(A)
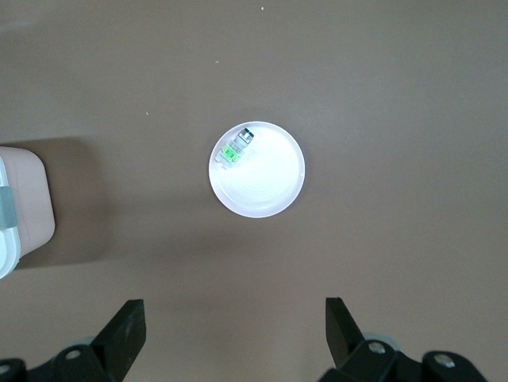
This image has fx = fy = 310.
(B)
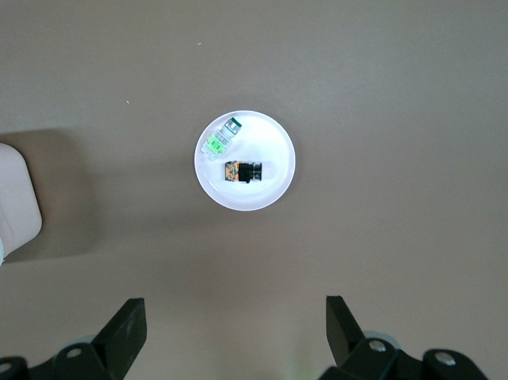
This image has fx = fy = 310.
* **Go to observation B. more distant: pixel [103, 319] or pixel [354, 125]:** Pixel [103, 319].
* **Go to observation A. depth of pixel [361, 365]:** 4 in.
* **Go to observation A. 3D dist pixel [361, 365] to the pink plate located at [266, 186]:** 20 in.
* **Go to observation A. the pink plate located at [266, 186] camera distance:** 24 in.
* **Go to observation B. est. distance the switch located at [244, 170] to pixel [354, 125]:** 9 in.
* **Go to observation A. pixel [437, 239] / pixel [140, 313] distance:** 25 in.
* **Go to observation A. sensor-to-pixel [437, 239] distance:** 24 in.
